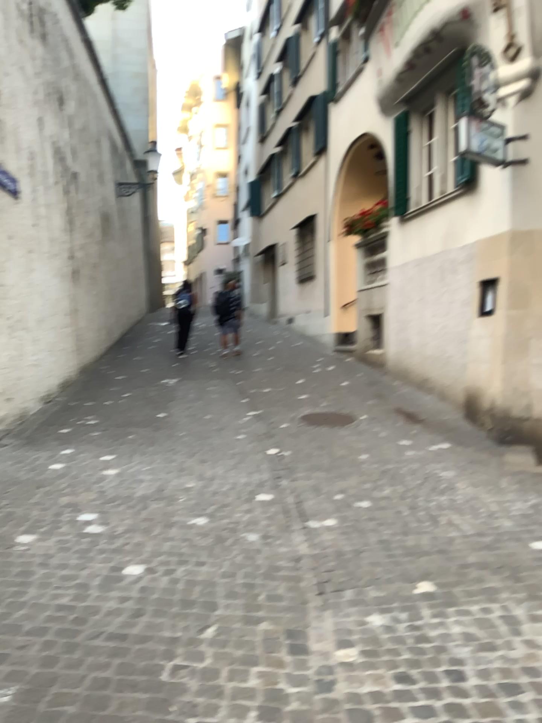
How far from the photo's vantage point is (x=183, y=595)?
2904mm

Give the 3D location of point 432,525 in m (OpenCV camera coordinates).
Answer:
(1.08, 1.15, 3.99)

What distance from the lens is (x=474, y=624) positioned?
268 cm

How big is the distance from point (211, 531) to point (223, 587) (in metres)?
0.84

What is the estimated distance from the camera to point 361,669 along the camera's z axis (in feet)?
7.70

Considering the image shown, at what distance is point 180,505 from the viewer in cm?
432

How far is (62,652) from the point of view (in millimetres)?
2361

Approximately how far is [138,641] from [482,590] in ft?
5.62

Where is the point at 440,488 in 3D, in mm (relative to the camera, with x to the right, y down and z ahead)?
(1386, 1097, 4855)

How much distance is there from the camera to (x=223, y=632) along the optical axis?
2586 millimetres

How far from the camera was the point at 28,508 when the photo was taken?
13.1 ft

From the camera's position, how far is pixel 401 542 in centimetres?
370

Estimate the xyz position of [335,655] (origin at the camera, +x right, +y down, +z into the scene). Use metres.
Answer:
(0.27, 1.23, 2.44)

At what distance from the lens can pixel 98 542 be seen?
351 centimetres
